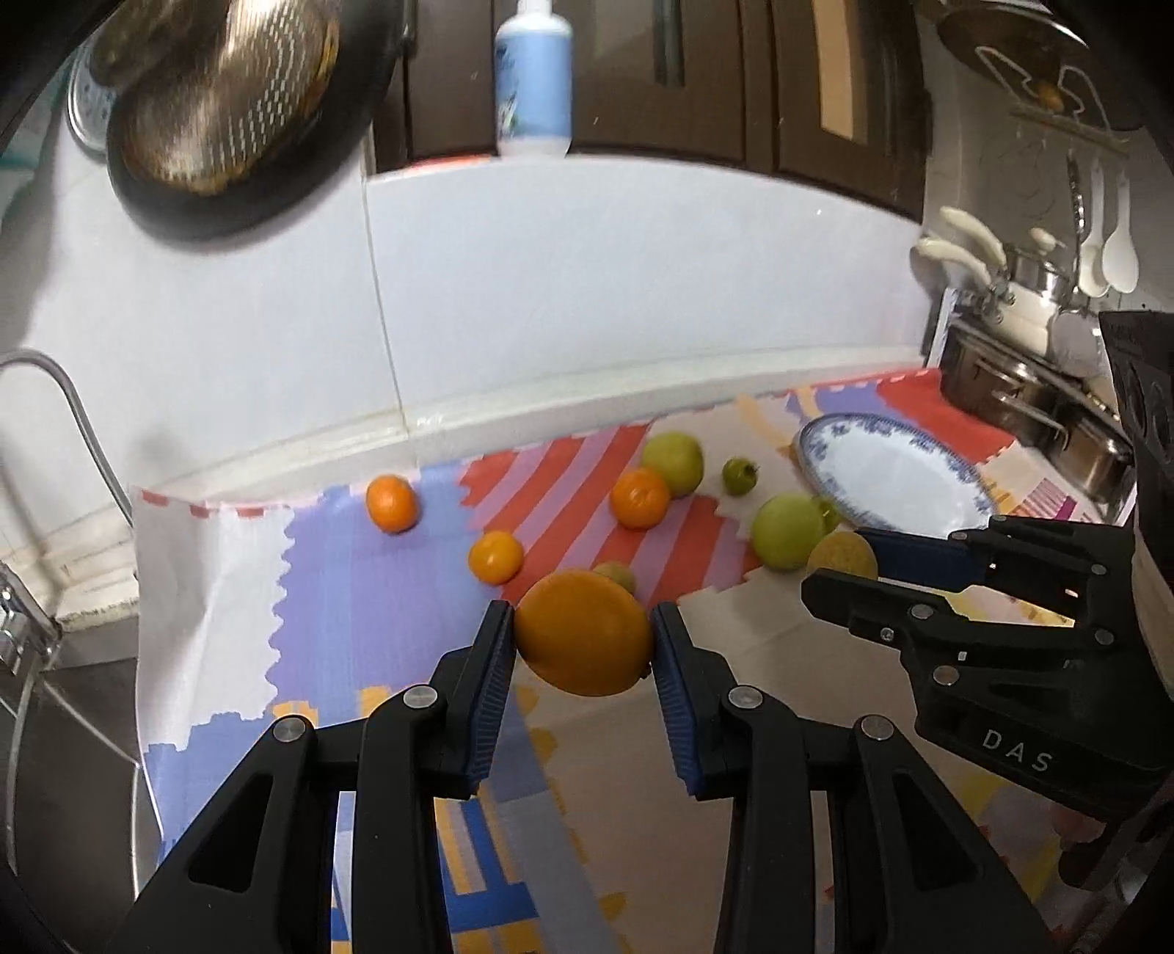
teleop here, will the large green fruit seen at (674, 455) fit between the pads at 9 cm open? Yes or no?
Yes
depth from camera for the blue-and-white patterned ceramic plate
Approximately 35 cm
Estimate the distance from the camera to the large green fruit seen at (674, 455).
Approximately 31 cm
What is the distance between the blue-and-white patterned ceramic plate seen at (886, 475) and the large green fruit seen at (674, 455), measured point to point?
Approximately 22 cm
